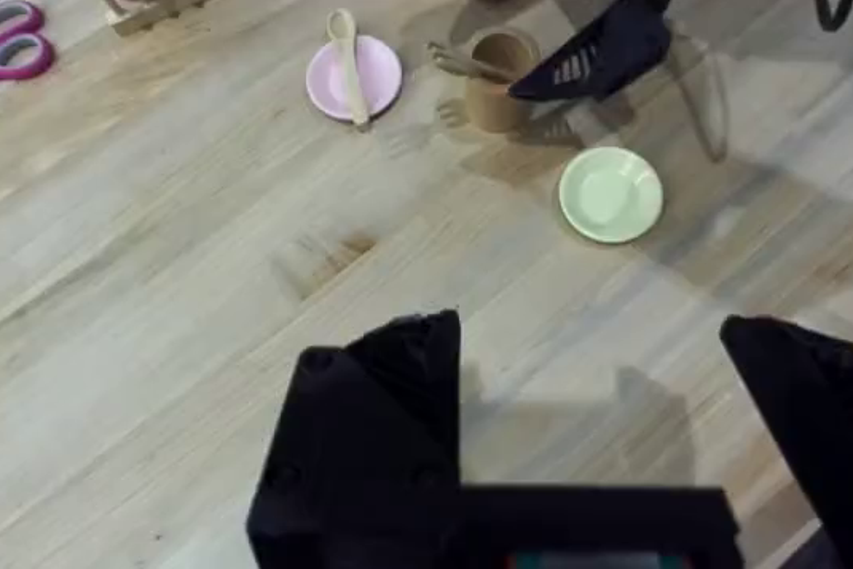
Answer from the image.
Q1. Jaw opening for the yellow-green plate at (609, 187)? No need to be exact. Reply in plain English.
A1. To grasp the yellow-green plate at (609, 187), the gripper must open about 80 millimetres.

